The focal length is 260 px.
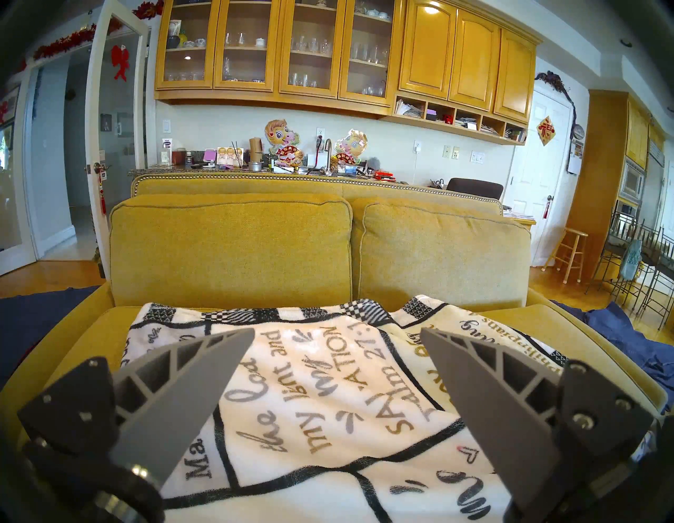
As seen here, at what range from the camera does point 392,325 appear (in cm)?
50.2

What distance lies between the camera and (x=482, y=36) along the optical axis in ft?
5.462

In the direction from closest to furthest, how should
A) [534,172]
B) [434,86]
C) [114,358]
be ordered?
[114,358] < [434,86] < [534,172]

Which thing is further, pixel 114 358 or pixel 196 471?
pixel 114 358

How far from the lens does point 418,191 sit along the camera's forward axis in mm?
924

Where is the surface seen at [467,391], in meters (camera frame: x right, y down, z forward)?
(0.044, 0.043, 0.080)

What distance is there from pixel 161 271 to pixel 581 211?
4069mm

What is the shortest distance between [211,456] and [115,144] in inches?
88.25

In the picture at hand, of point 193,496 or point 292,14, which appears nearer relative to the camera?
point 193,496

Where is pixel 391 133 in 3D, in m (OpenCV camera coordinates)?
(0.489, -1.134, 2.187)

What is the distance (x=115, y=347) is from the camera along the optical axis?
15.09 inches

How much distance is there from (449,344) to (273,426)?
10.57 inches

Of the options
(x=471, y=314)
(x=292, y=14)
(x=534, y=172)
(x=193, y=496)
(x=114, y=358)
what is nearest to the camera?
(x=193, y=496)

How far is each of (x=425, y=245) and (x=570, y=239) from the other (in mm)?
3335

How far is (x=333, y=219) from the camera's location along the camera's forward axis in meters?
0.675

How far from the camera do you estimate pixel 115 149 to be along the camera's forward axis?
1.546 meters

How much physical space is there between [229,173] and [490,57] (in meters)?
2.331

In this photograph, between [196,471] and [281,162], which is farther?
[281,162]

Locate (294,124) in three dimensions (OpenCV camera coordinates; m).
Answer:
(-0.346, -1.134, 2.021)

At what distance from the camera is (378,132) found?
7.089ft

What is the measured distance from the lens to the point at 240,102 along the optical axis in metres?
1.761

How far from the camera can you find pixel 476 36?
166.1cm

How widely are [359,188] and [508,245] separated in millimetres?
519
